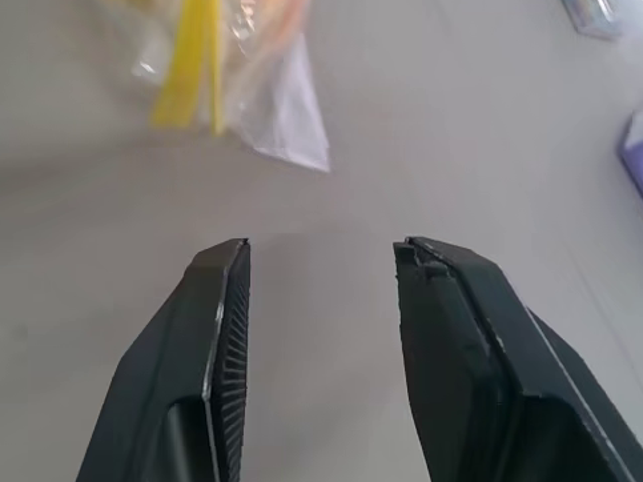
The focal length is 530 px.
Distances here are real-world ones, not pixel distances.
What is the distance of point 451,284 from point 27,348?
8.4 cm

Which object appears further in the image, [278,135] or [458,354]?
[278,135]

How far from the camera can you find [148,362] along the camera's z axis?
0.065m

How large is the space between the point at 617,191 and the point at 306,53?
10.21 inches

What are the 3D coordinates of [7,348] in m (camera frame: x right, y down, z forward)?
(-0.063, 0.022, 0.101)

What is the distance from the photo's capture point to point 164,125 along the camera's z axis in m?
0.146

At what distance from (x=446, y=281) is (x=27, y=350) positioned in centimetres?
8.3

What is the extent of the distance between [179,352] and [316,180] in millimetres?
116

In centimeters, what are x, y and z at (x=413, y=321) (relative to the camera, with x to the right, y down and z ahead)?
(1.5, 1.3, 8.7)

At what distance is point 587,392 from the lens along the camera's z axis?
6.6 centimetres

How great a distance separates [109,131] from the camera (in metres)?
0.136

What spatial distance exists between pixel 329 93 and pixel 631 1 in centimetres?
38.1

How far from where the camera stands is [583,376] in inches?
2.62

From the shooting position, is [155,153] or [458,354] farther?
[155,153]

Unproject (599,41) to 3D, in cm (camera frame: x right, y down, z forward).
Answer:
(22.2, -16.0, 42.6)

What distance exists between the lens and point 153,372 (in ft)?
0.207

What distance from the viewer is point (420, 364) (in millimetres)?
83

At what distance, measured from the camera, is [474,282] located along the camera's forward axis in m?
0.075

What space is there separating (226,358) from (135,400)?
0.046 feet

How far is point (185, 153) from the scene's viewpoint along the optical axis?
0.147m
